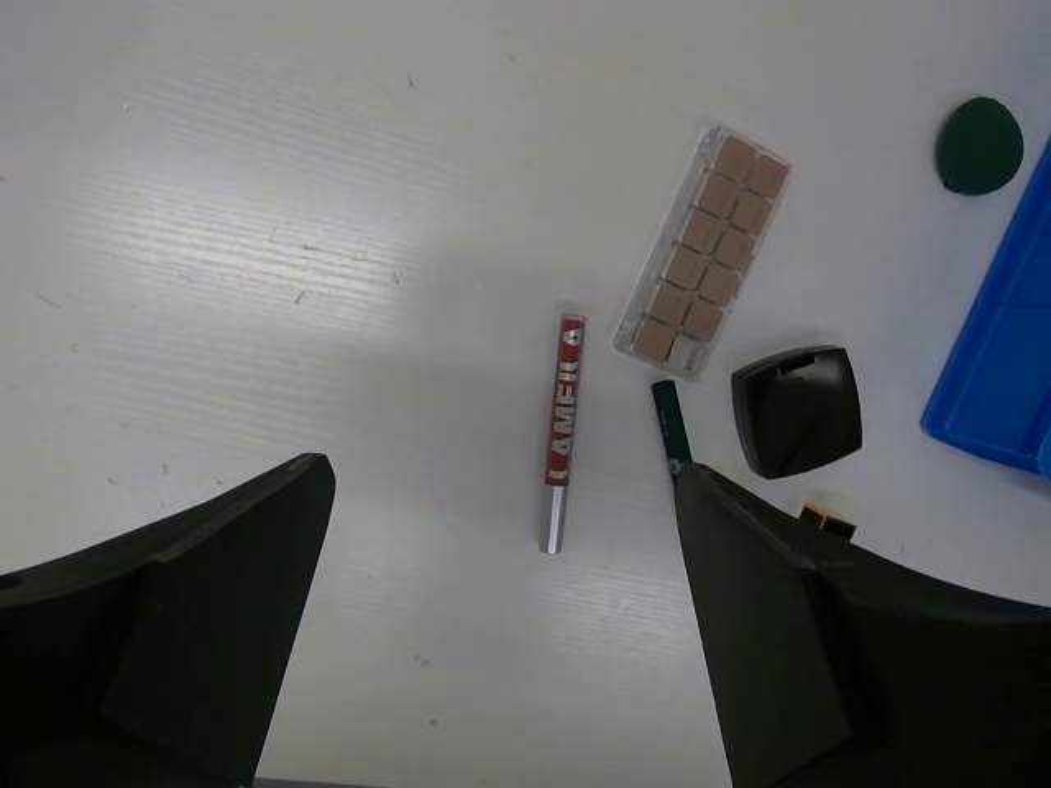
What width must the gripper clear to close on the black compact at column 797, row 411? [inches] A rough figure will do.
3 inches.
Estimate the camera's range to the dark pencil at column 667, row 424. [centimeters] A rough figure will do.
36 centimeters.
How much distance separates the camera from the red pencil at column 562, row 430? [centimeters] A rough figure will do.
35 centimeters.
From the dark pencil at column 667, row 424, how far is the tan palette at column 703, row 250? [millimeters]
96 millimeters.
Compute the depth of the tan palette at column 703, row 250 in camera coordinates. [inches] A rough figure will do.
13 inches.
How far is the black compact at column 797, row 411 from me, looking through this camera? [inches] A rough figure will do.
14 inches.
